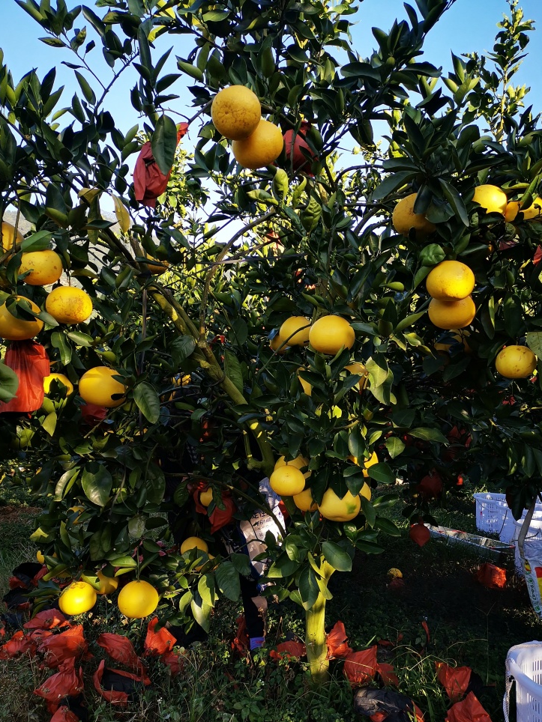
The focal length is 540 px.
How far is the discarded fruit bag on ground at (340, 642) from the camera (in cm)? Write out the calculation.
Edge pixels: (339, 620), (339, 658)
Physical span ≈ 15.7 cm
Apparent span = 658 − 620 = 38 px
Distance = focal length × physical span / apparent span = 540 × 15.7 / 38 = 223.1 cm
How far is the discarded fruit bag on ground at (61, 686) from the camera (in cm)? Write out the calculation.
Edge pixels: (33, 693), (74, 659)
Physical span ≈ 20.3 cm
Apparent span = √((74 − 33)² + (693 − 659)²) = 53 px
Distance = focal length × physical span / apparent span = 540 × 20.3 / 53 = 206.8 cm
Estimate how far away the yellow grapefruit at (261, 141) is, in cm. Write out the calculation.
Edge pixels: (238, 163), (280, 130)
Physical span ≈ 12.4 cm
Apparent span = √((280 − 238)² + (163 − 130)²) = 53 px
Distance = focal length × physical span / apparent span = 540 × 12.4 / 53 = 126.3 cm
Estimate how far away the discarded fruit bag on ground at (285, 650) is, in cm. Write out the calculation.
Edge pixels: (269, 652), (306, 650)
Physical span ≈ 15.3 cm
Apparent span = √((306 − 269)² + (652 − 650)²) = 37 px
Distance = focal length × physical span / apparent span = 540 × 15.3 / 37 = 223.3 cm
